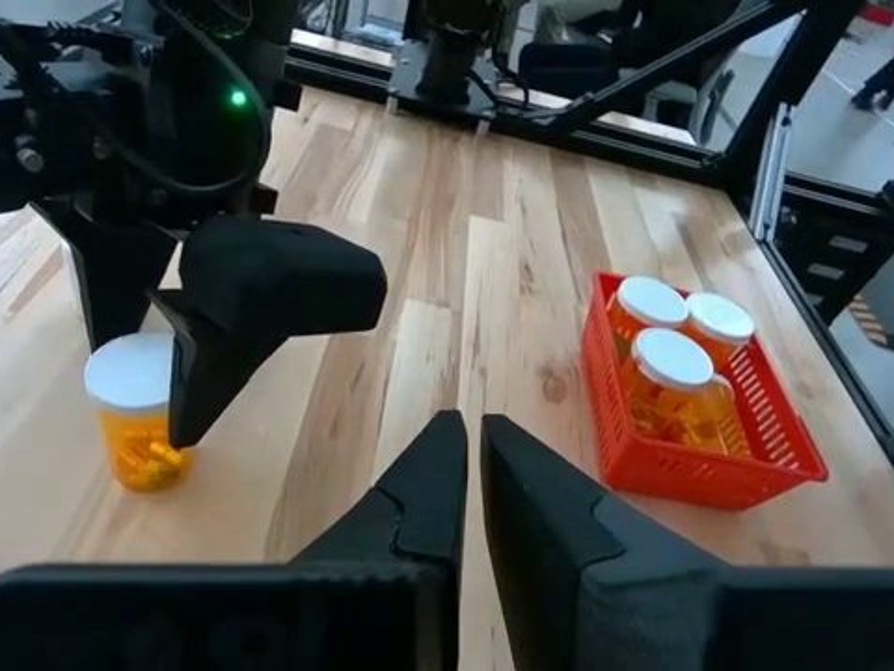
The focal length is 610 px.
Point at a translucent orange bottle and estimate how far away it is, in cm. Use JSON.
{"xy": [649, 306], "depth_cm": 37.6}
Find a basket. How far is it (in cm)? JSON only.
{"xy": [652, 466], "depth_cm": 32.7}
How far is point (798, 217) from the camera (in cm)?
73.3
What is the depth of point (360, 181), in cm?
55.2
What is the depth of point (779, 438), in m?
0.360
